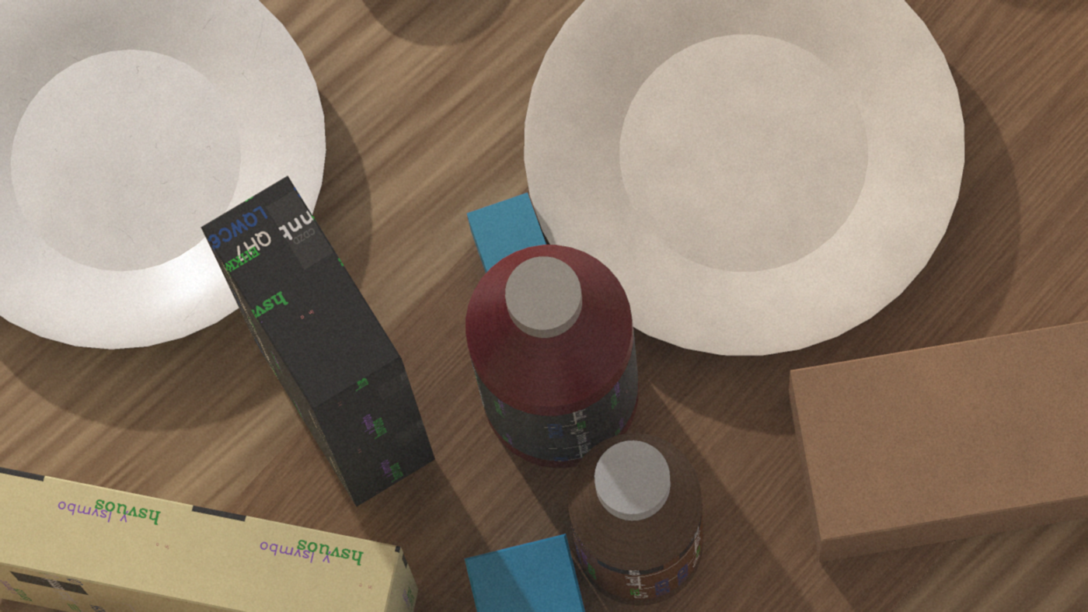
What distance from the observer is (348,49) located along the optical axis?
1.767 m

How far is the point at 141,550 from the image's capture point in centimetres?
161.3

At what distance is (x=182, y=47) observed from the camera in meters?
1.764

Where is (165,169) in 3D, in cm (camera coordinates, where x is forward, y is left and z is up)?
(175.3, 16.8, 6.1)

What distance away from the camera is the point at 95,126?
69.26 inches

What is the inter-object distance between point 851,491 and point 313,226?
0.874 ft

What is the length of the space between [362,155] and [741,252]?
6.87 inches

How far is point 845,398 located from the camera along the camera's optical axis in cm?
166.6

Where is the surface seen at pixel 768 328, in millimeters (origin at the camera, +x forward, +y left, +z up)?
(1708, -97, -10)

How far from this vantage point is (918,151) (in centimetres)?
172.8

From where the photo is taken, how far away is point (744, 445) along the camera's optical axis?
1.711m

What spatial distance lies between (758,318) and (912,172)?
9.5 cm

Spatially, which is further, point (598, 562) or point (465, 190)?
point (465, 190)

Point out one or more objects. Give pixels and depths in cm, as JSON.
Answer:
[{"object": "bottle", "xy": [553, 353], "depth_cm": 157.9}, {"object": "box", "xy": [321, 339], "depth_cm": 154.0}]

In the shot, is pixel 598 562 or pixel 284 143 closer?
pixel 598 562

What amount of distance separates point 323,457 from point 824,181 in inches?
9.90

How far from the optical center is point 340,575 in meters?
1.606
